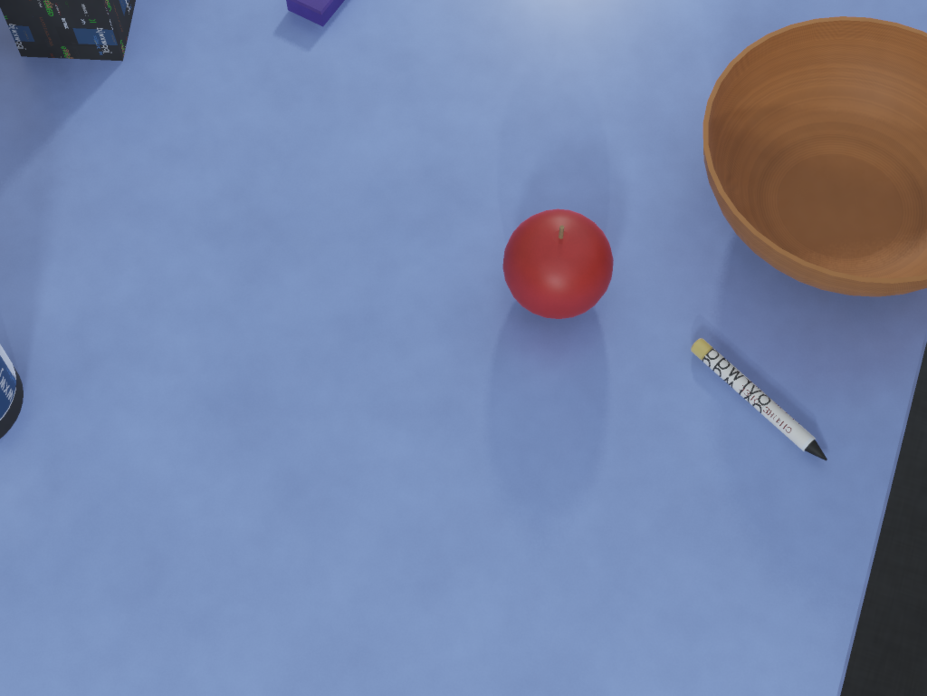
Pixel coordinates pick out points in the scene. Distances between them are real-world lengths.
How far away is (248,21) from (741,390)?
0.403m

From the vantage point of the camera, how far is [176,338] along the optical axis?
822mm

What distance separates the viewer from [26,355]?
817 millimetres

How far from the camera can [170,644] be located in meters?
0.738

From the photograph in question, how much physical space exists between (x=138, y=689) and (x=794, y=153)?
0.494 m

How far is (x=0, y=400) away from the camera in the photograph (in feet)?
2.535

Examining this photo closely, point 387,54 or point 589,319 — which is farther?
point 387,54

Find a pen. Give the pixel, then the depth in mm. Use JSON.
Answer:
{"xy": [757, 398], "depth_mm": 793}

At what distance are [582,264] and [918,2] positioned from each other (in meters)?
0.334

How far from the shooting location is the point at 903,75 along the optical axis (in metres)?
0.861

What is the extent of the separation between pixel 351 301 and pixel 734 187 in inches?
9.32

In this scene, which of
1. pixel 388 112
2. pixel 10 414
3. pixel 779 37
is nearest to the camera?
pixel 10 414

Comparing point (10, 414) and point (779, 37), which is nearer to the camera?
point (10, 414)

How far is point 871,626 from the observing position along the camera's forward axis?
4.912 ft

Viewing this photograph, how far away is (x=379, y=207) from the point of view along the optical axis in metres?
0.864

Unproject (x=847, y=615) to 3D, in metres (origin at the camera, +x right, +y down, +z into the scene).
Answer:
(0.201, 0.140, 0.745)

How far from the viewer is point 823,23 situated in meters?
0.844

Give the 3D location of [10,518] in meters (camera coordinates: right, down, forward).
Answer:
(-0.245, 0.092, 0.771)
